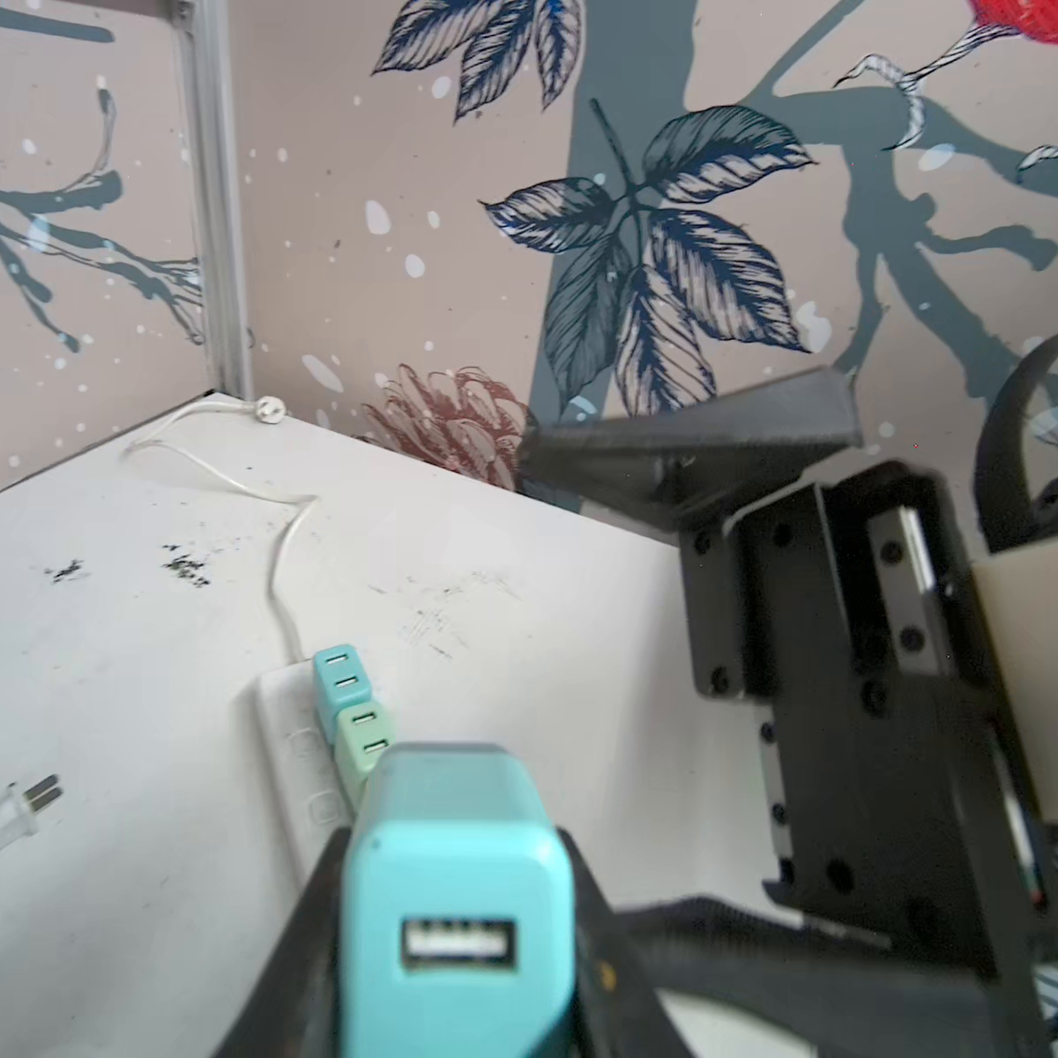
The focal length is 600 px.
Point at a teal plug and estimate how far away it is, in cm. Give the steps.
Position in the image: (455, 883)
Endpoints: (341, 900), (573, 900)
Size in pixels = 573 - 341 = 232 px
Actual size ≈ 2.5 cm
Depth = focal length · actual size / size in pixels = 600 · 2.5 / 232 = 6.5 cm
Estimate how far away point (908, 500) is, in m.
0.146
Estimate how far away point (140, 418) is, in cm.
73.2
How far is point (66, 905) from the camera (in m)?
0.297
